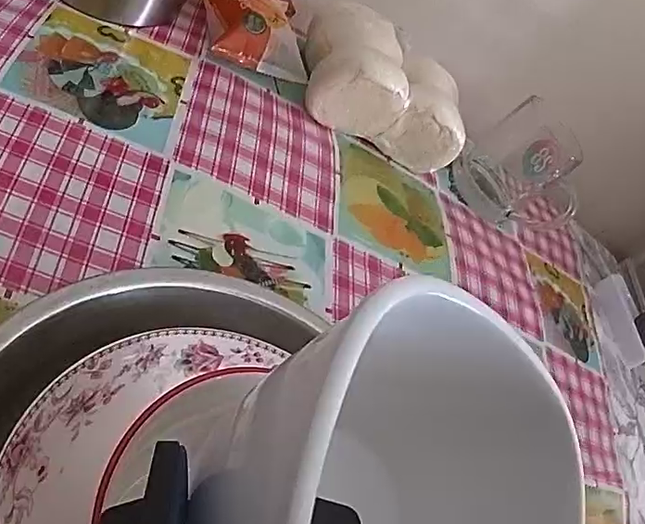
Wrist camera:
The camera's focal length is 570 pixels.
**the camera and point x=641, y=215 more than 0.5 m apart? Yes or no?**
yes

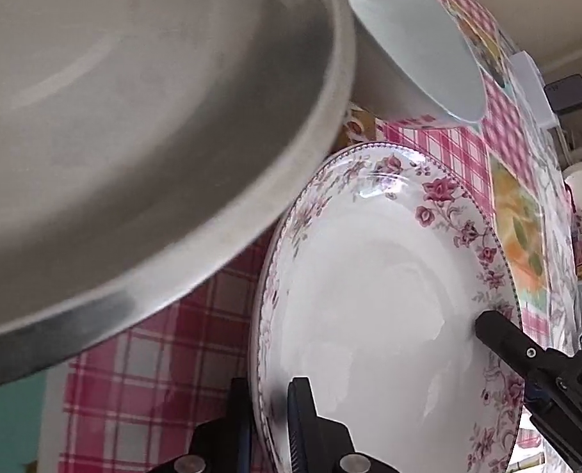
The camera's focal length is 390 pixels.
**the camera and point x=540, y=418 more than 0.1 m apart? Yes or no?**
yes

